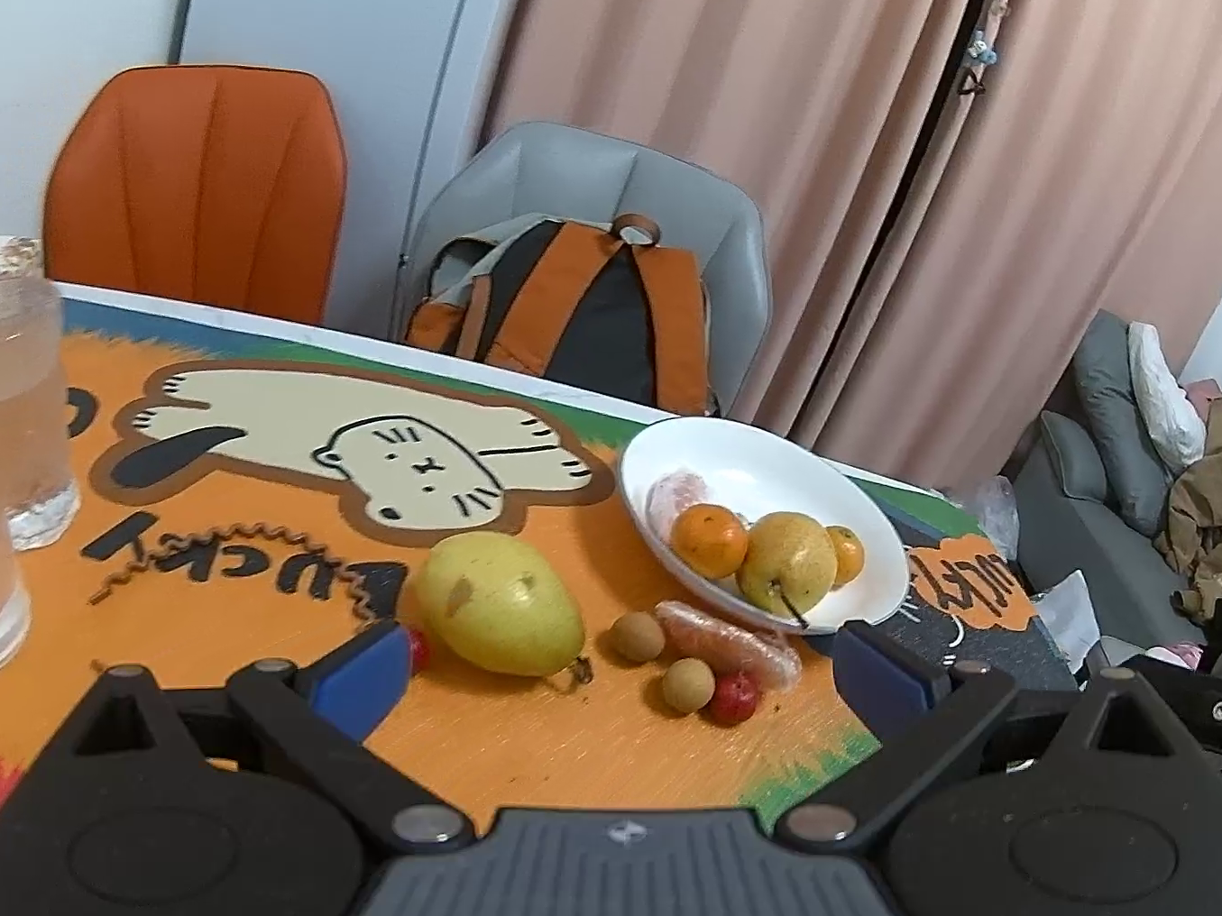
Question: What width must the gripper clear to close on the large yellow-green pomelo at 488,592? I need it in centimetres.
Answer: ~8 cm

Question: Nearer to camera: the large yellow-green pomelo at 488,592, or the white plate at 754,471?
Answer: The large yellow-green pomelo

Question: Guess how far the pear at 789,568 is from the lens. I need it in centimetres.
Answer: ~34 cm

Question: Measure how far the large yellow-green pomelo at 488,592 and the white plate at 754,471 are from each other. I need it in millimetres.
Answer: ~269 mm

